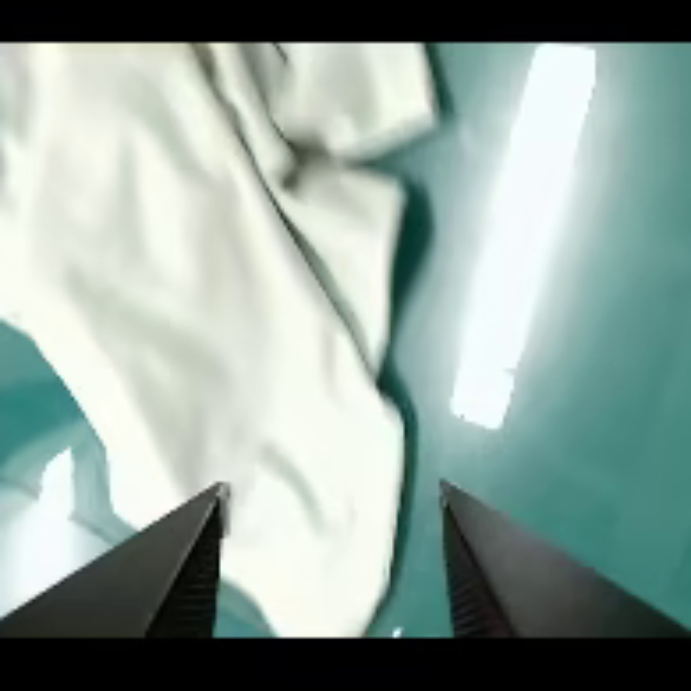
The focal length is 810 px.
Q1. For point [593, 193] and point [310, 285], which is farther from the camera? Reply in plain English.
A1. Farther: point [310, 285]

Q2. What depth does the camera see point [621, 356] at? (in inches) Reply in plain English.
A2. Point [621, 356] sits about 13.2 inches away.

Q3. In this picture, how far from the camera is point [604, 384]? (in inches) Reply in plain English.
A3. I'd say 13.4 inches.

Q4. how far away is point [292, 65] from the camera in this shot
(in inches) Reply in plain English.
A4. The camera is 13.9 inches from point [292, 65].

